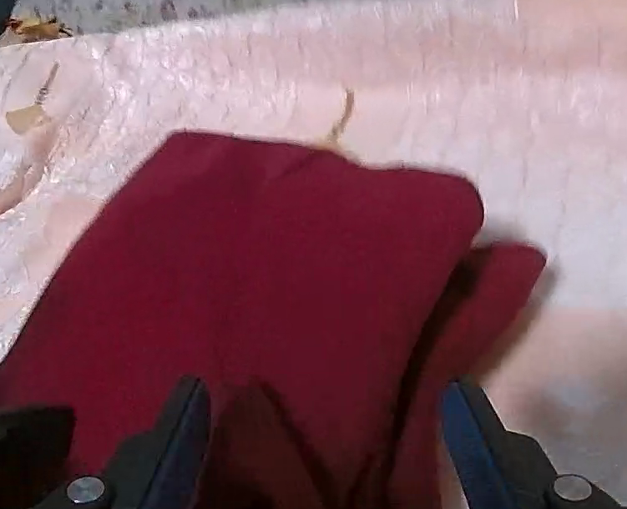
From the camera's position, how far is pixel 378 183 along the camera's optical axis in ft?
0.657

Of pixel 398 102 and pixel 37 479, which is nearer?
pixel 37 479

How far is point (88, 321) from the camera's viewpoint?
7.55 inches

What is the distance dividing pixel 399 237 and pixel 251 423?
0.267 feet

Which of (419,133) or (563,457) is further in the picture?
(419,133)

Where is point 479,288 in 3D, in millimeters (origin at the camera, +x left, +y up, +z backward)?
(-59, -12, -176)

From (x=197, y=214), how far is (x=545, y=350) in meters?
0.160

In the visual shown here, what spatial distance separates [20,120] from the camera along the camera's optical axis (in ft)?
1.639

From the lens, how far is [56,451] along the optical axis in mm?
157

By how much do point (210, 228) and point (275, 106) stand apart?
25.9cm

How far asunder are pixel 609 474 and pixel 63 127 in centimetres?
56.1

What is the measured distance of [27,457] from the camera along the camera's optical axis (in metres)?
0.152

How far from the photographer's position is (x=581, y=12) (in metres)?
0.292

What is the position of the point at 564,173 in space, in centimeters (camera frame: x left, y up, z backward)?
(-15.4, 5.0, -28.6)

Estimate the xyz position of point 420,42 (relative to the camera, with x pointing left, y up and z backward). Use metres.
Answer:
(-0.081, 0.161, -0.361)

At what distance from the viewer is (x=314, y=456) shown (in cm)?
12.6

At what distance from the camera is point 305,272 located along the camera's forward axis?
17.5 cm

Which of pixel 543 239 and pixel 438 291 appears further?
pixel 543 239

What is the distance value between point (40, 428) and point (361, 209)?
14.2 centimetres

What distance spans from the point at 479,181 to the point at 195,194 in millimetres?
171

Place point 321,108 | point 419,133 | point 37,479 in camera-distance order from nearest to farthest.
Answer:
point 37,479 < point 419,133 < point 321,108

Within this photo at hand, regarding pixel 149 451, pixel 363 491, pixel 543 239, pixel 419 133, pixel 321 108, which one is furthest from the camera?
pixel 321 108

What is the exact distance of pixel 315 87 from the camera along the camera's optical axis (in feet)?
1.397
